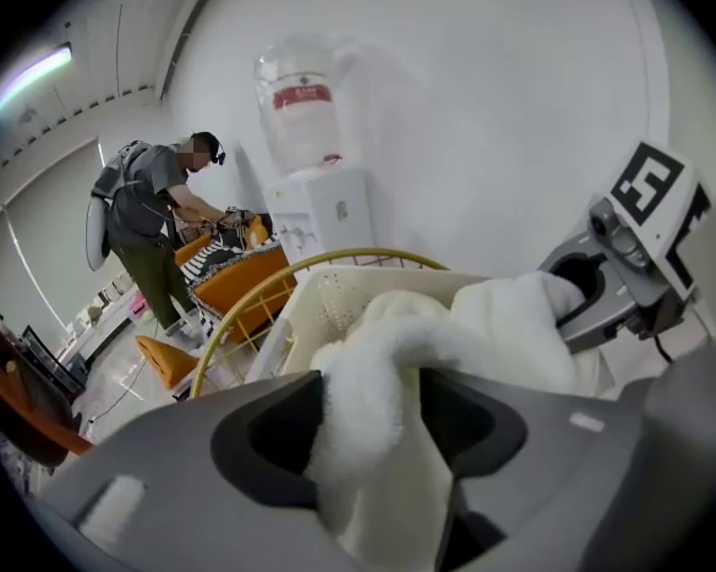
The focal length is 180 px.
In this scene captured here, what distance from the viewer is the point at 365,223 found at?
0.718m

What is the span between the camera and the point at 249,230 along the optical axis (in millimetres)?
1187

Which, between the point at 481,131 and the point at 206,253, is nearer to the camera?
the point at 481,131

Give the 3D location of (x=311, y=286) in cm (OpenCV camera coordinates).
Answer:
(-5.6, 0.1, 21.8)

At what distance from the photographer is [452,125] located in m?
0.390

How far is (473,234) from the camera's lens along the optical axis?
1.801 ft

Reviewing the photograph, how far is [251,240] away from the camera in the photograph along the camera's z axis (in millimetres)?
1190

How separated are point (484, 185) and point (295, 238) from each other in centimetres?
66.5

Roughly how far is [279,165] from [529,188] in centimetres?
80.7

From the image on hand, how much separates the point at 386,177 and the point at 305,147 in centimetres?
30.0

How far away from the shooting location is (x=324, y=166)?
0.548 metres

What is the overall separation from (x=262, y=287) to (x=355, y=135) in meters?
0.656

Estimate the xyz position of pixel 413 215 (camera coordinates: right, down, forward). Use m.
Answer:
(0.203, -0.263, 0.636)

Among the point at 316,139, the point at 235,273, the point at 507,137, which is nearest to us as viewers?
the point at 507,137

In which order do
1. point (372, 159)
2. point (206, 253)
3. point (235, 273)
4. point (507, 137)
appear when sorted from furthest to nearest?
point (206, 253)
point (235, 273)
point (372, 159)
point (507, 137)

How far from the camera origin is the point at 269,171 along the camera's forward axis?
0.941 m

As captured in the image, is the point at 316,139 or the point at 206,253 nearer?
the point at 316,139

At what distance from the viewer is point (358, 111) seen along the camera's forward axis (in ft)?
1.641

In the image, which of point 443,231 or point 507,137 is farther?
point 443,231

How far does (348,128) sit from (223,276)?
0.848 metres

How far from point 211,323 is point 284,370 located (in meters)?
0.891

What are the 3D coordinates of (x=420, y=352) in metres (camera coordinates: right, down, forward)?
(0.029, 0.031, 0.079)

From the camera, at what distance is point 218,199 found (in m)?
1.563
